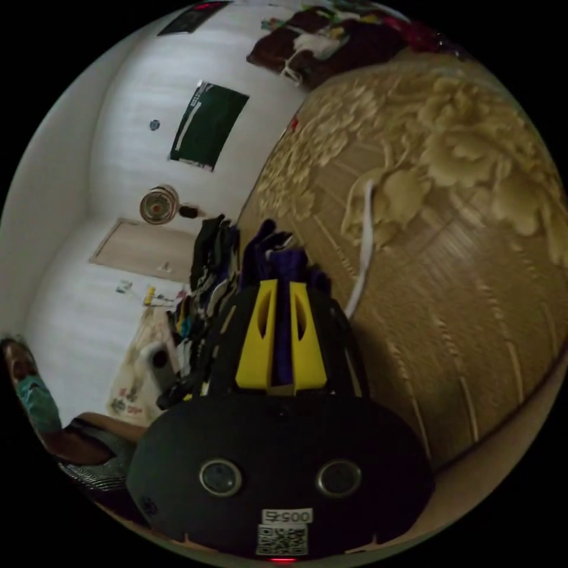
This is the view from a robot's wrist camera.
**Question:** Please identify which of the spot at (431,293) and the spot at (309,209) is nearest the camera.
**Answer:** the spot at (431,293)

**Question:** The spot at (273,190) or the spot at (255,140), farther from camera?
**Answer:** the spot at (255,140)

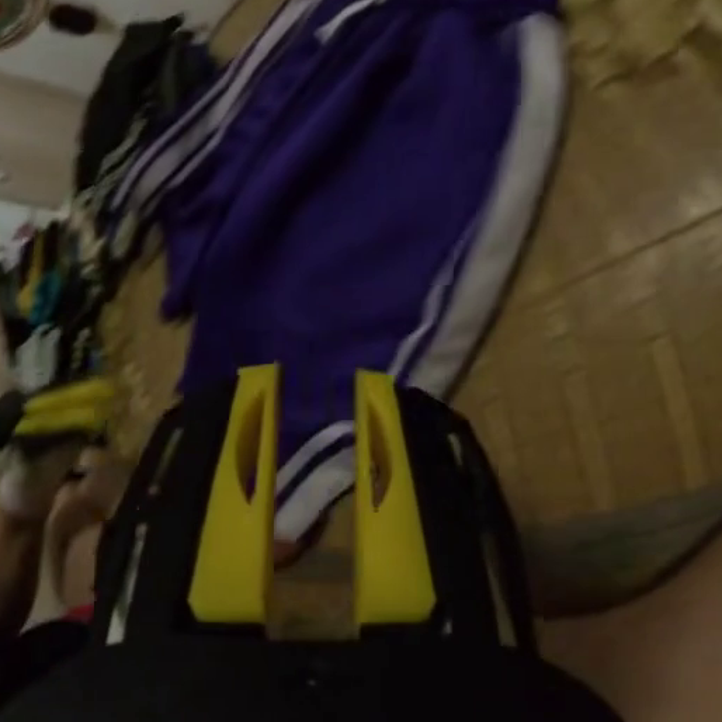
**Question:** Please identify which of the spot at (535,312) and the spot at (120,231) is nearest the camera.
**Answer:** the spot at (535,312)

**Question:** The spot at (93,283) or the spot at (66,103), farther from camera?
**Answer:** the spot at (66,103)

